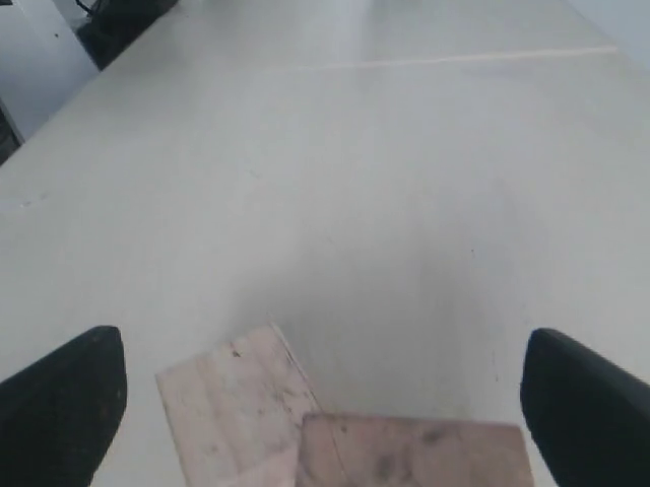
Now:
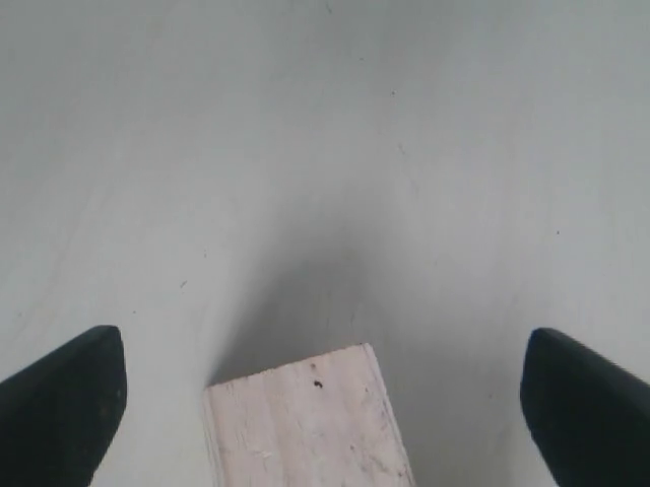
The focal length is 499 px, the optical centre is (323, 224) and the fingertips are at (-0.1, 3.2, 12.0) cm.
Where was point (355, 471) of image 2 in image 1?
[269, 400]
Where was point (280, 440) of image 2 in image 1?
[209, 394]
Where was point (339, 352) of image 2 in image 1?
[252, 333]
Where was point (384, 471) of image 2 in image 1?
[292, 395]
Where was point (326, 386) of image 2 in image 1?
[243, 355]
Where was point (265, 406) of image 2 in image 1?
[197, 376]
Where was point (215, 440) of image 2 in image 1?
[162, 404]
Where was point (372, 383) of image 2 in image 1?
[278, 344]
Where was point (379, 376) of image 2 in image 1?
[284, 340]
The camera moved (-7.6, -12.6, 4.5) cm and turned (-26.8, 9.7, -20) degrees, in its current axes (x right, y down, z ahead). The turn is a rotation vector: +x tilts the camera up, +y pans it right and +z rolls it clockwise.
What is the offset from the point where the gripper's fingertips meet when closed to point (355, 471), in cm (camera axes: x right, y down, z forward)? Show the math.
Same point in image 1: (269, 400)
Lens distortion: small
Without the rotation = (269, 400) rotated by (26.8, -9.7, 20) degrees = (168, 122)
Shift in y = 122 - 471 = -349 px
Pixels from centre = 122 - 224 = -102 px
Depth = (focal length × move down - pixels from centre × move ahead) / shift = (499 × (-12.6) - (-102) × 4.5) / (-349) = (-6287.4 - (-459)) / (-349) = -5828.4 / (-349) = 16.7 cm
Right of the camera = (x - centre x) × depth / focal length = (355 - 323) × 16.7 / 499 = 1.1 cm
Down from the camera = (y - centre y) × depth / focal length = (471 - 224) × 16.7 / 499 = 8.3 cm
From the fingertips = (right, down, depth) - fingertips = (1.1, 8.3, 16.7) - (-0.1, 3.2, 12.0) = (1.2, 5.1, 4.7) cm
Between the fingers? no
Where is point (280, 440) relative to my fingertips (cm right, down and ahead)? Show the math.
Same point in image 1: (209, 394)
Lens distortion: small
Without the rotation = (209, 394) rotated by (26.8, -9.7, 20) degrees = (108, 95)
Shift in y = 95 - 440 = -345 px
Pixels from centre = 95 - 224 = -129 px
Depth = (focal length × move down - pixels from centre × move ahead) / shift = (499 × (-12.6) - (-129) × 4.5) / (-345) = (-6287.4 - (-580.5)) / (-345) = -5706.9 / (-345) = 16.5 cm
Right of the camera = (x - centre x) × depth / focal length = (280 - 323) × 16.5 / 499 = -1.4 cm
Down from the camera = (y - centre y) × depth / focal length = (440 - 224) × 16.5 / 499 = 7.1 cm
From the fingertips = (right, down, depth) - fingertips = (-1.4, 7.1, 16.5) - (-0.1, 3.2, 12.0) = (-1.3, 3.9, 4.5) cm
Between the fingers? no
